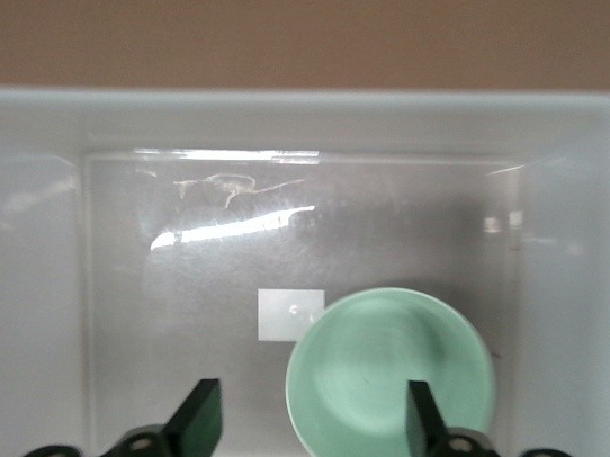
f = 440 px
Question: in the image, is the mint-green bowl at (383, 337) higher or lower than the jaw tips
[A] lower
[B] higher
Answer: B

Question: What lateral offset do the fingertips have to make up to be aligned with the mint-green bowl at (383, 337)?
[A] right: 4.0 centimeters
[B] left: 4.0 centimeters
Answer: A

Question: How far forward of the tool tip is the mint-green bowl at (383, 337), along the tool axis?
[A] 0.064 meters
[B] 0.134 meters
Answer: B

